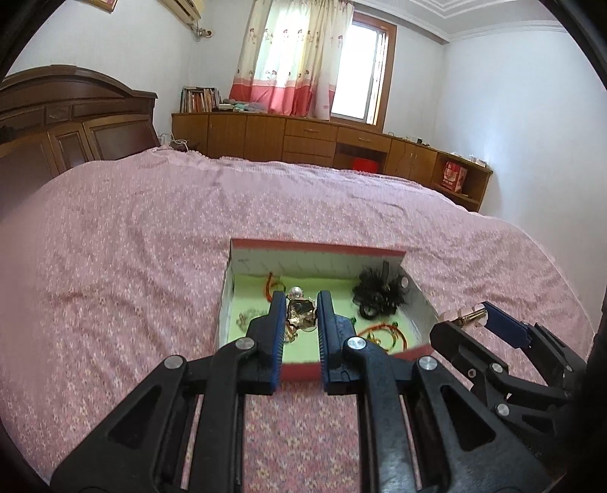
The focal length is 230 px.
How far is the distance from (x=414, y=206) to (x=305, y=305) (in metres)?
0.719

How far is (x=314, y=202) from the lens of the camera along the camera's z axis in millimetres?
618

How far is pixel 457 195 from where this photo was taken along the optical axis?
1.824 meters

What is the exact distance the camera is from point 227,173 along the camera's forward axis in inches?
36.07

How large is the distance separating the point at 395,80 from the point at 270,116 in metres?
1.646

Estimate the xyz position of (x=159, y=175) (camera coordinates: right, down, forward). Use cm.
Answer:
(-50.1, -23.9, 70.0)

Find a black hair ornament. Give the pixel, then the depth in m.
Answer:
(378,296), 0.318 m

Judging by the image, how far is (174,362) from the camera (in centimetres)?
6.5

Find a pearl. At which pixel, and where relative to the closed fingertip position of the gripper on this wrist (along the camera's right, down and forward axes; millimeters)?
[296,292], offset (-2, -7, -4)

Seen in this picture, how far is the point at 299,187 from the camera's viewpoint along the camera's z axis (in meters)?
0.884

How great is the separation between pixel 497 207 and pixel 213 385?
241.0 centimetres

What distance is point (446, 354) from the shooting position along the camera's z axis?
0.332 feet

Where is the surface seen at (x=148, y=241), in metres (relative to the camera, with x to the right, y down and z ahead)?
(-0.297, -0.002, 0.392)

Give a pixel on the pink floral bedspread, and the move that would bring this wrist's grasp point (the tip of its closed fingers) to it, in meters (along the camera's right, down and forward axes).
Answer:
[133, 266], offset (-0.287, 0.005, 0.197)

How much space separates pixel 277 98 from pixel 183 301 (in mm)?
2426

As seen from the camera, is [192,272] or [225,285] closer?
[225,285]

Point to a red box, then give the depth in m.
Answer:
[300, 370], 0.203 m

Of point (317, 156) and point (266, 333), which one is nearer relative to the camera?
point (266, 333)

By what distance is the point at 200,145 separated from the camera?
1.961 m

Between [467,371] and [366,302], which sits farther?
[366,302]

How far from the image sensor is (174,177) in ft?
2.399

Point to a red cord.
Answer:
(268, 288)
